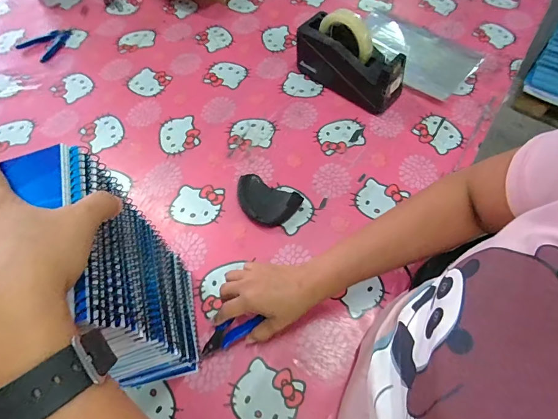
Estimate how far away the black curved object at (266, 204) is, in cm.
54.8
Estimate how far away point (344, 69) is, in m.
0.603
